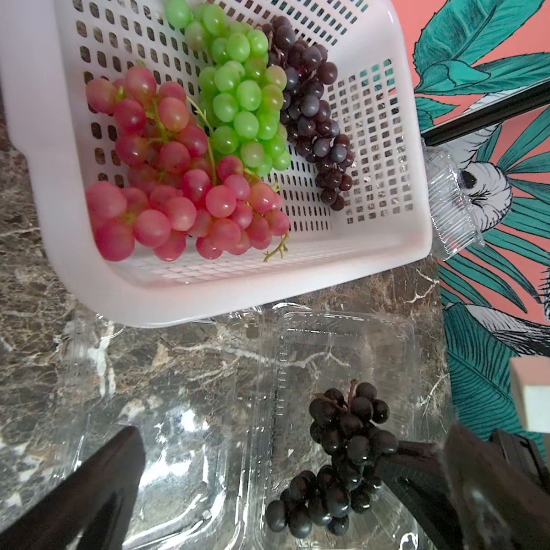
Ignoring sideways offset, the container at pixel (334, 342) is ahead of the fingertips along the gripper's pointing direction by 0.228 m.
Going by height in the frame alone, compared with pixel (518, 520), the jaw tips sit higher.
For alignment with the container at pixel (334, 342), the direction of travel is right.
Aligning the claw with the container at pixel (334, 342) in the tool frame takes 0.052 m right and 0.153 m down.
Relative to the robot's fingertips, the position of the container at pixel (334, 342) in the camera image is higher.
